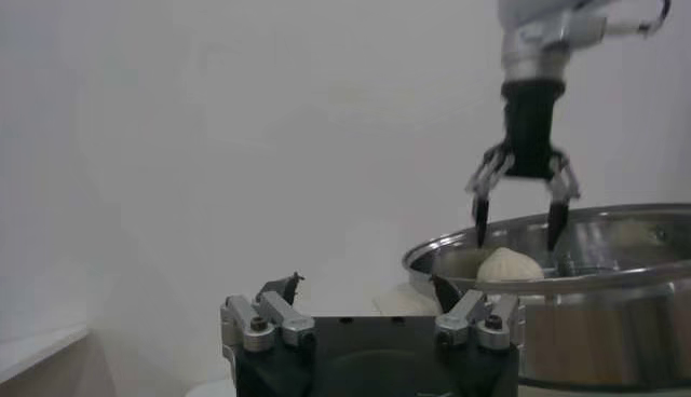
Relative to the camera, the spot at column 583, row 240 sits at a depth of 16.8 inches.
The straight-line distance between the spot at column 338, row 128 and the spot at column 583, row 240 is 17.4 inches.
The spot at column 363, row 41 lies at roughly 26.8 inches from the camera.
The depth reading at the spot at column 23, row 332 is 26.2 inches.
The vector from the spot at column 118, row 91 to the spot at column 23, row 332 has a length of 19.3 inches.
